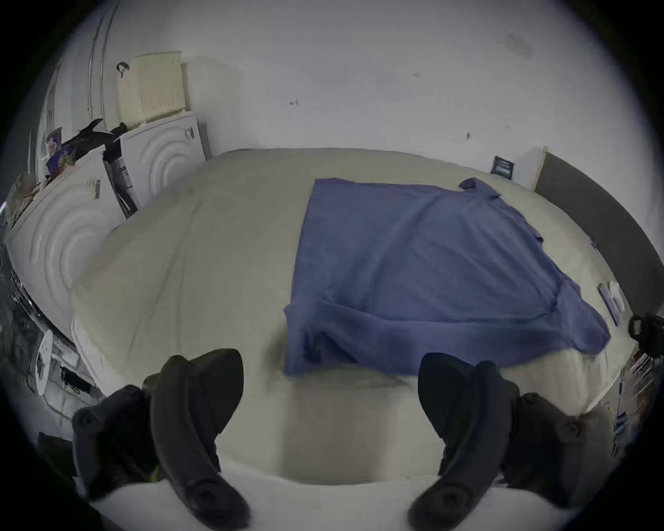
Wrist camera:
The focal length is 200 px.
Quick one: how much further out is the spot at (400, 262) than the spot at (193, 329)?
77 mm
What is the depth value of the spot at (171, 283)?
248 mm
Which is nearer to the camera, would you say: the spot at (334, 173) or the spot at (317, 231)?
The spot at (317, 231)
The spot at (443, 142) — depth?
829 mm
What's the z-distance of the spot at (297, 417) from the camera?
143 mm
